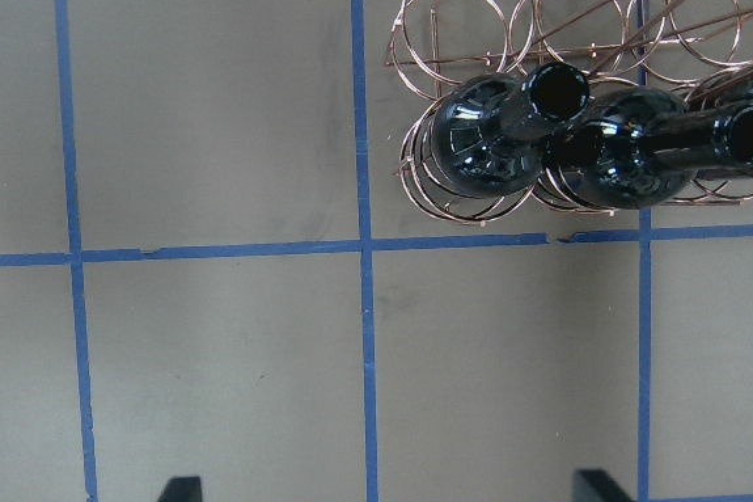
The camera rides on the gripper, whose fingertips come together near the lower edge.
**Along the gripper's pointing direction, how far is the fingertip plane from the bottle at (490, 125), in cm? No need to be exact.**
about 17 centimetres

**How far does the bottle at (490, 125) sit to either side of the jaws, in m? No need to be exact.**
right 0.07 metres

